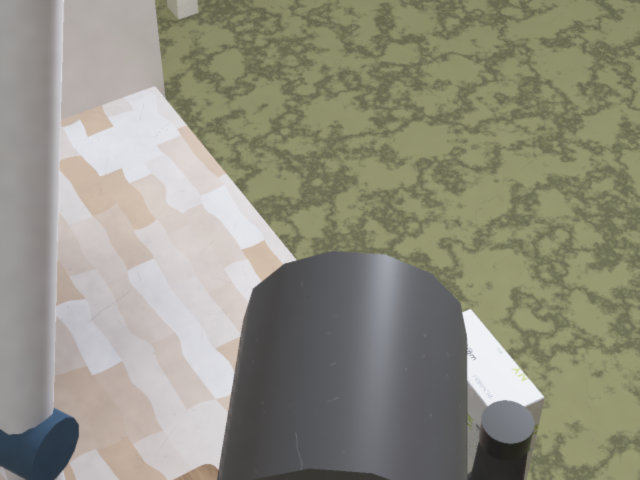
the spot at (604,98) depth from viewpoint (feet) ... 9
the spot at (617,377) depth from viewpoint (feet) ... 7
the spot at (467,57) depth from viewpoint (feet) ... 9
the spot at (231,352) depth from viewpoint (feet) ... 4
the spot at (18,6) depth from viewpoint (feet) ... 2
